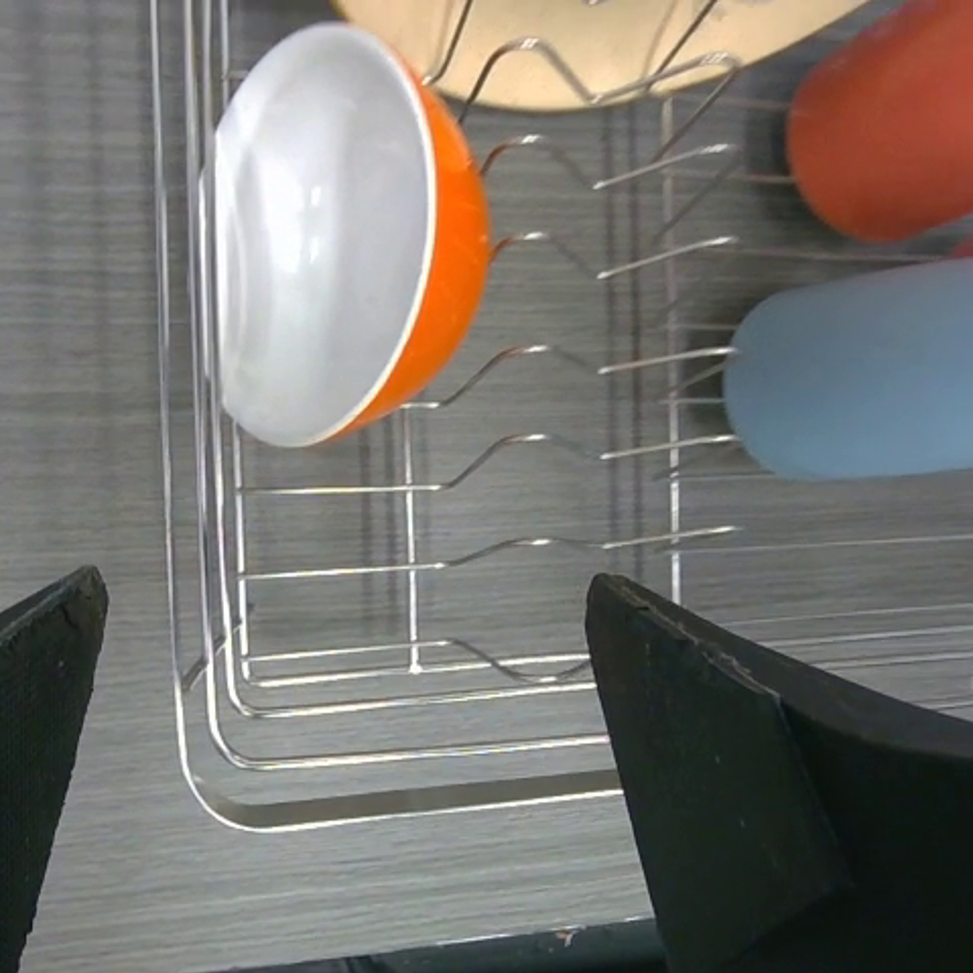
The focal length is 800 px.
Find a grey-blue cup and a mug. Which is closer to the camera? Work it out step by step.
Grey-blue cup: pixel (882, 374), depth: about 24.8 cm
Mug: pixel (904, 122), depth: about 27.4 cm
Depths: 24.8 < 27.4
Closer to the camera: grey-blue cup
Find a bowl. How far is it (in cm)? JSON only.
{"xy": [354, 252], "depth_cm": 23.9}
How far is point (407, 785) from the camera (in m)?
0.33
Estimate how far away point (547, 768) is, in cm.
33.7
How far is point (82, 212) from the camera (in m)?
0.30
